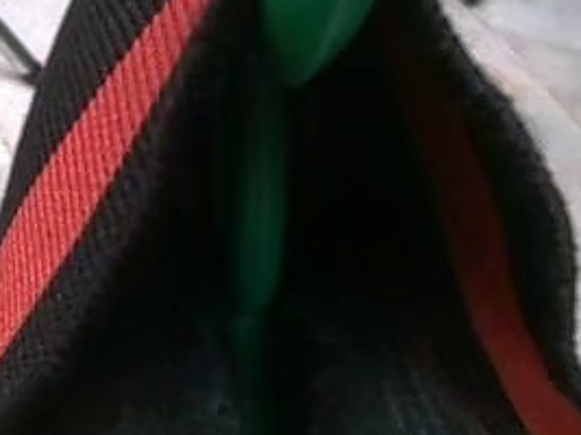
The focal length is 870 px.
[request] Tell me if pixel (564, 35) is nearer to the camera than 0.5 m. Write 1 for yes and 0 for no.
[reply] 0
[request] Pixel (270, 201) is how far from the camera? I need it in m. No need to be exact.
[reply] 0.07 m
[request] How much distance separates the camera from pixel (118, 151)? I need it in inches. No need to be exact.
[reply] 3 in
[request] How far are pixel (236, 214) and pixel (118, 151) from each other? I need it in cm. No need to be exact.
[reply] 1 cm
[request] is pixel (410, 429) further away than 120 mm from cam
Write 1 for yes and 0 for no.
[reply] 0
